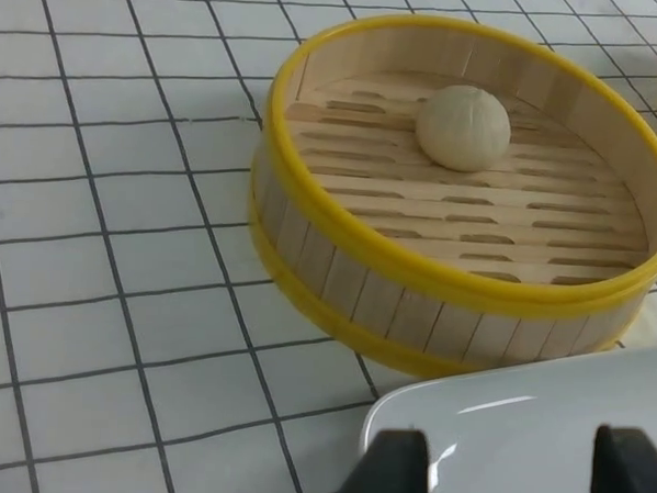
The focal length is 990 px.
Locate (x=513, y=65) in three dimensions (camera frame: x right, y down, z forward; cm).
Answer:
(11.0, -10.8, 58.1)

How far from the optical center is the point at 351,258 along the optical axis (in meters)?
0.436

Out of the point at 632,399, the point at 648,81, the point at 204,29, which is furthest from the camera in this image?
the point at 648,81

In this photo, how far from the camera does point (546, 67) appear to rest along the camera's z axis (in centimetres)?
57.6

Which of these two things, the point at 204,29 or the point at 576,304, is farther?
the point at 204,29

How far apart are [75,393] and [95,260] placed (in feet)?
0.238

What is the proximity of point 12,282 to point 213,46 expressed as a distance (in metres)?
0.212

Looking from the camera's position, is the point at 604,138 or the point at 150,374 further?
the point at 604,138

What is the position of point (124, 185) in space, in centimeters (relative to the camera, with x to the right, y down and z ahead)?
(-9.8, -3.0, 50.2)

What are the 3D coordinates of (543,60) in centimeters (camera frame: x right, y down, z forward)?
(12.7, -11.0, 57.5)

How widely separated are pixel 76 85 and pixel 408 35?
181mm

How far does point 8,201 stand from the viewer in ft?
1.569

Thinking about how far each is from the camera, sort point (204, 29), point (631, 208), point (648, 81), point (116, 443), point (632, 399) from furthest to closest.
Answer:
1. point (648, 81)
2. point (204, 29)
3. point (631, 208)
4. point (632, 399)
5. point (116, 443)

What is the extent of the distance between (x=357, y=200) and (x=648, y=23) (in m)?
0.383

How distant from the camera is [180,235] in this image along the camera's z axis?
1.595 feet

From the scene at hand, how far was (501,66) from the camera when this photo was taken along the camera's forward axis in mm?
583

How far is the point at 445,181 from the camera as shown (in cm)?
51.9

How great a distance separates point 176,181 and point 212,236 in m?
0.040

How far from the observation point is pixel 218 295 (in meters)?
0.465

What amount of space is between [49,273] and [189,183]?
0.287 feet

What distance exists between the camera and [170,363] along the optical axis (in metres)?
0.434

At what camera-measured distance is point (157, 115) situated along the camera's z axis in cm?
54.2

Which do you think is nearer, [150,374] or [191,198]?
[150,374]
